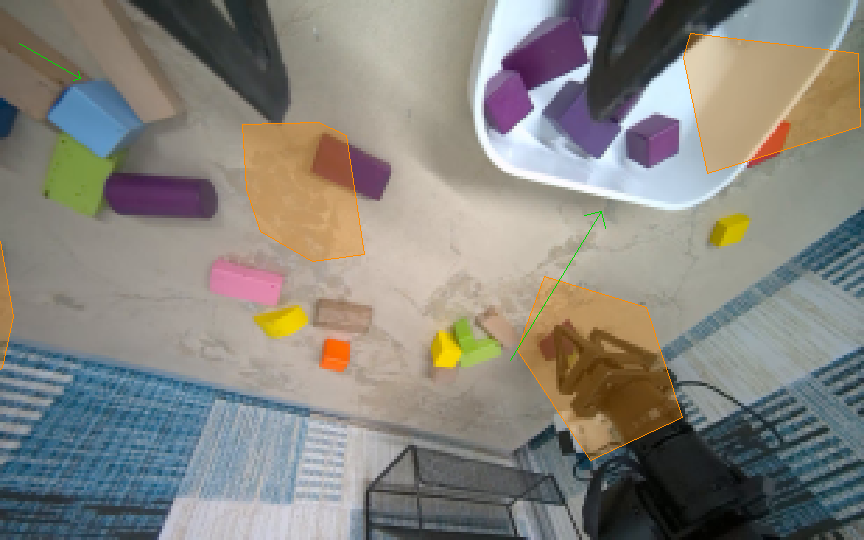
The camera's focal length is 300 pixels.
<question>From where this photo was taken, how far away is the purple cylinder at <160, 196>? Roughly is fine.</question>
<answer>approx. 227 mm</answer>
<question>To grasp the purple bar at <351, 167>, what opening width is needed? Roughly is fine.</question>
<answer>approx. 33 mm</answer>
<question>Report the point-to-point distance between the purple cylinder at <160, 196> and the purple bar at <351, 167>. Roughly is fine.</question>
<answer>approx. 141 mm</answer>
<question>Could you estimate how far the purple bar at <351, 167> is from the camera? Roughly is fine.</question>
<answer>approx. 251 mm</answer>
